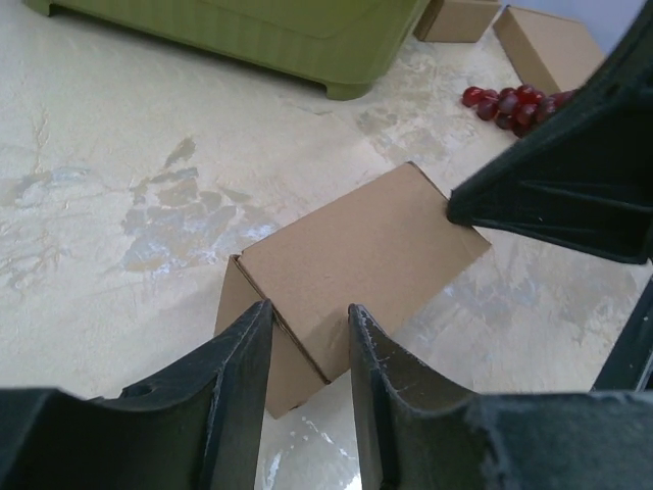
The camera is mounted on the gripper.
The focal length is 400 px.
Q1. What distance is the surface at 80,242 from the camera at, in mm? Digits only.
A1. 239

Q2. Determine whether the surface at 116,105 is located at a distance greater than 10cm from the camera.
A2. yes

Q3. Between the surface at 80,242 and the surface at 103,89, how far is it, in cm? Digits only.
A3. 13.6

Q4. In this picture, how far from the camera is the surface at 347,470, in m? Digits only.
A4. 0.220

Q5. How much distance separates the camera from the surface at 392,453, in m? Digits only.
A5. 0.055

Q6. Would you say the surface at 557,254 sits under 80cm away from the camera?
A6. yes

